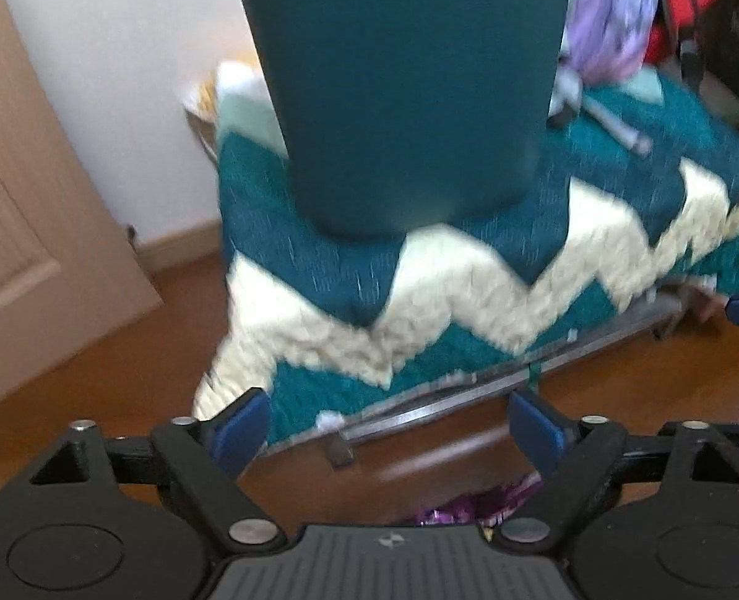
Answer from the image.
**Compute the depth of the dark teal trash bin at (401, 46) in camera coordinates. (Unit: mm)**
224 millimetres

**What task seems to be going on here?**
The gripper may be picking up the shiny purple wrapper from the floor, perhaps to put it in the bin.

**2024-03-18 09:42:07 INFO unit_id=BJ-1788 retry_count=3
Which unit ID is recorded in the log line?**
BJ-1788

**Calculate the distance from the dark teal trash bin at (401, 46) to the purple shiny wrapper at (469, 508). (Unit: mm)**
520 millimetres

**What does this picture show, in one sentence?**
A black gripper with blue pads is in front of a dark teal bin standing on a teal, navy and cream zigzag-patterned cushion or cover, with a shiny purple wrapper on the brown floor below.

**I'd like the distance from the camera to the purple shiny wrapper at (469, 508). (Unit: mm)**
539 millimetres

